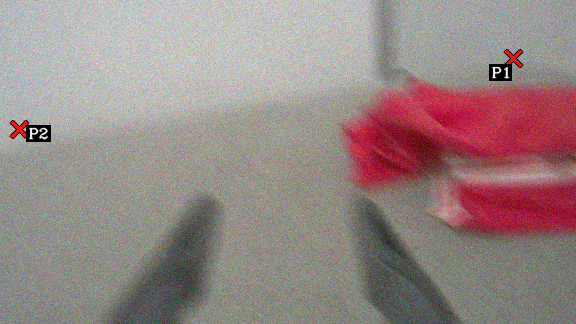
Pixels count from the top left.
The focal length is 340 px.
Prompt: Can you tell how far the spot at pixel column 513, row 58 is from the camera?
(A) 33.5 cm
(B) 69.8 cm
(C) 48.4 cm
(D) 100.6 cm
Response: (B) 69.8 cm

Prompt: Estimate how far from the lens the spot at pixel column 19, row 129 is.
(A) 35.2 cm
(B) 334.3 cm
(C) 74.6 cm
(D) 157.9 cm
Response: (C) 74.6 cm

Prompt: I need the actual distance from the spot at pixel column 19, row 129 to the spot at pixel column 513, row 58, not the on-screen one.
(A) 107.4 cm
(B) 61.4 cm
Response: (A) 107.4 cm

